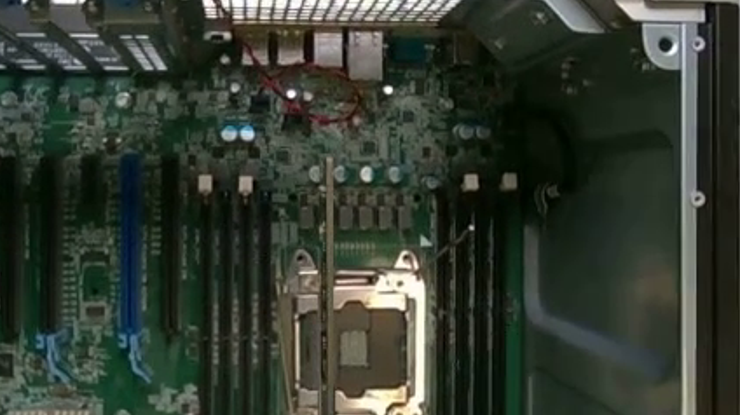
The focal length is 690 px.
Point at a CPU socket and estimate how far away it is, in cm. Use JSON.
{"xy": [376, 325], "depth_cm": 36.4}
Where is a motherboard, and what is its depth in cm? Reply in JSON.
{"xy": [128, 241], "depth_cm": 35.6}
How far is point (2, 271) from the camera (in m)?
0.35
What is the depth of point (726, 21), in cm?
22.0
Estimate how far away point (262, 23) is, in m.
0.33
